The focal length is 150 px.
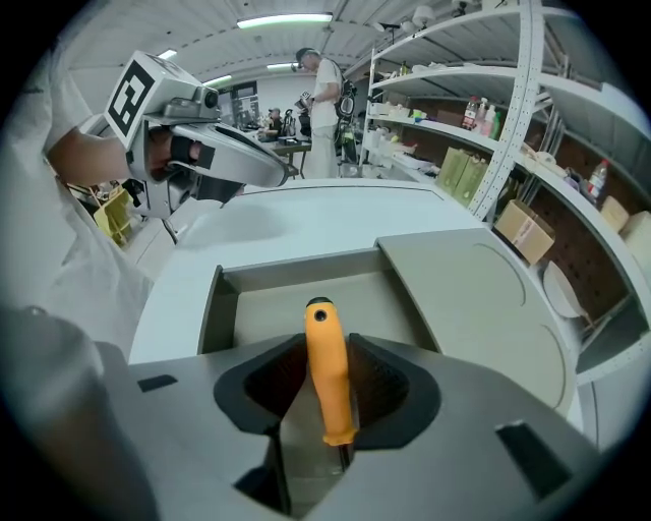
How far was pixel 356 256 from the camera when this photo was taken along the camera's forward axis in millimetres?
132

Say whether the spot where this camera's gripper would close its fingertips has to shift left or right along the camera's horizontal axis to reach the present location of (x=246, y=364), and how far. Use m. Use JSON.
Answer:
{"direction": "left", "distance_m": 0.031}

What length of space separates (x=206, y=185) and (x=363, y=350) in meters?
0.229

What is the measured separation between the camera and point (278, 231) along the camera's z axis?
0.690 feet

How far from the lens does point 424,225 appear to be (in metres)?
0.237

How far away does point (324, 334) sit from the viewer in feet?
0.324

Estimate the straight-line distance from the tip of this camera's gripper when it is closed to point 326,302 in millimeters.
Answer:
23

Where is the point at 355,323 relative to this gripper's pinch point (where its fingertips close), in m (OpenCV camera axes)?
(0.031, -0.001, 0.014)

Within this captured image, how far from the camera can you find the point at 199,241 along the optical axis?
0.194 m

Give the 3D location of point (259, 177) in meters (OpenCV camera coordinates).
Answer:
(-0.057, -0.071, 0.118)

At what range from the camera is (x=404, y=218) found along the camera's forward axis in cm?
24.8

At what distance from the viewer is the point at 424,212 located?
0.270 m

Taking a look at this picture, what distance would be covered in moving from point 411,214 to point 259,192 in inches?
12.12

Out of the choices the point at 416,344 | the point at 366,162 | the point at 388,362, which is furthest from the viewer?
the point at 366,162

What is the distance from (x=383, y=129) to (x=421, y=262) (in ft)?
7.603

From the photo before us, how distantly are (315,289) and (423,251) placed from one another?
0.102 meters

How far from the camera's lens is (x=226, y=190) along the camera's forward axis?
15.6 cm

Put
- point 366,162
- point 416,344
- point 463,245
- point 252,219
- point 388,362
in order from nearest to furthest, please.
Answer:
point 388,362, point 416,344, point 463,245, point 252,219, point 366,162

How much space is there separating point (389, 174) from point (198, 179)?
5.799 feet

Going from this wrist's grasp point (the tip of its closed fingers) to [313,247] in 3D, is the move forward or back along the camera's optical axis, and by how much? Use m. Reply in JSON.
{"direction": "forward", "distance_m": 0.084}

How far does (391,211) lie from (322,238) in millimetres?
149

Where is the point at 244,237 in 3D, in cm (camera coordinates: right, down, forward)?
(-11.4, -3.2, 20.1)

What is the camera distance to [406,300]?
133 millimetres

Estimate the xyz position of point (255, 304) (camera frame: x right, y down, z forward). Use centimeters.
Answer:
(-6.2, 4.0, 12.8)

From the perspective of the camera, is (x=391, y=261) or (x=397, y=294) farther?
(x=397, y=294)

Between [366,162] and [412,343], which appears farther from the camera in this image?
[366,162]

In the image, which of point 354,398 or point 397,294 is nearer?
point 354,398
